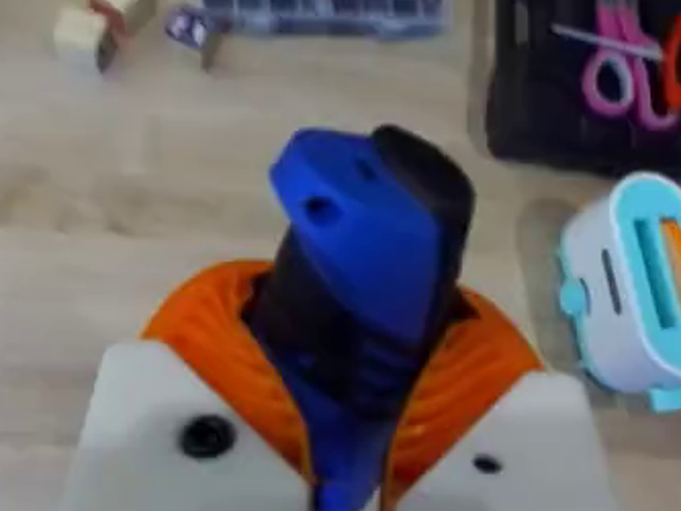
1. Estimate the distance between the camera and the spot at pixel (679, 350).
463 mm
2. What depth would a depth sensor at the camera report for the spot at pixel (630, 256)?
473 mm
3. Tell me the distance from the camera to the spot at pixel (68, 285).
489 mm
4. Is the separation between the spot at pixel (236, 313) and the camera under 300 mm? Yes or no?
yes
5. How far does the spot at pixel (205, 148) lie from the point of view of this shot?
537 mm
